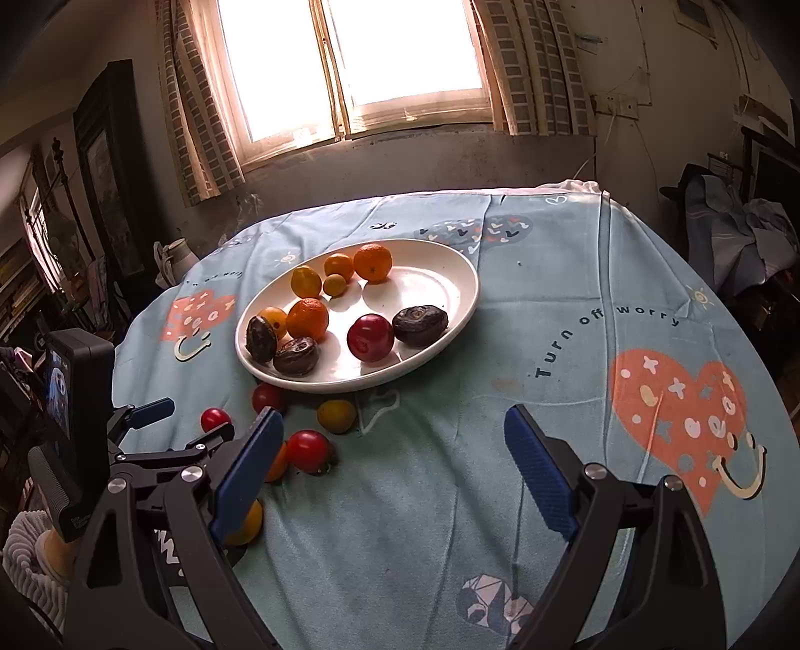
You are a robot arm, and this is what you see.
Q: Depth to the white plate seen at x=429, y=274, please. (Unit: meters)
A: around 0.354 m
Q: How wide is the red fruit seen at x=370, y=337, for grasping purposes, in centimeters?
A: around 3.6 cm
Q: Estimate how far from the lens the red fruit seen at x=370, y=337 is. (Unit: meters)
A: around 0.239 m
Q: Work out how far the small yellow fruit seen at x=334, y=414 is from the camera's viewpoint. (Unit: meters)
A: around 0.211 m
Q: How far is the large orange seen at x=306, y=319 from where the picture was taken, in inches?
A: around 11.0 in
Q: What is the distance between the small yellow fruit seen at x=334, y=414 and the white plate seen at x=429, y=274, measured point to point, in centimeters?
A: around 20.6 cm
